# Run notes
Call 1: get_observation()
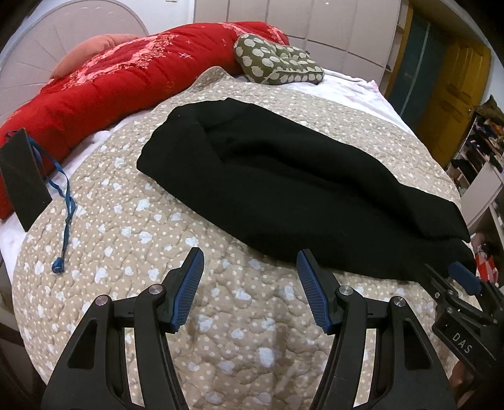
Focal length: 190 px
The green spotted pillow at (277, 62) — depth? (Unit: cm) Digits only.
49.7
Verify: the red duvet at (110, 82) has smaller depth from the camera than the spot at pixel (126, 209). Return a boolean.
False
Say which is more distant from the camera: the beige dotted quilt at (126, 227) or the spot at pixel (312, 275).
beige dotted quilt at (126, 227)
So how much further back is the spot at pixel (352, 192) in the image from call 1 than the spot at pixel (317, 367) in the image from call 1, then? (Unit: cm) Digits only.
11.0
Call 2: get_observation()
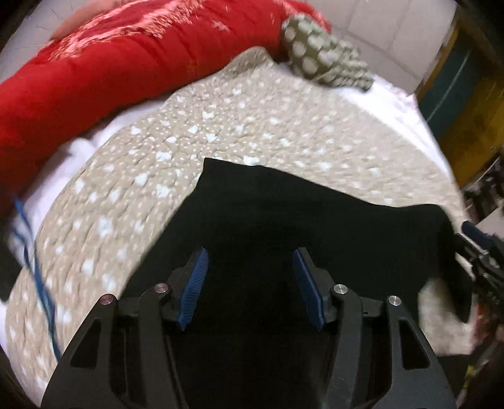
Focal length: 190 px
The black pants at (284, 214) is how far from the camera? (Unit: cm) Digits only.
17.0
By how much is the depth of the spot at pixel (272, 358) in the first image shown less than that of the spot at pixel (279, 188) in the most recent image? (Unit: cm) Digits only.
7.1
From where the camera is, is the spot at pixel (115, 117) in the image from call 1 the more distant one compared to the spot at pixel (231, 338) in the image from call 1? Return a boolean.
True
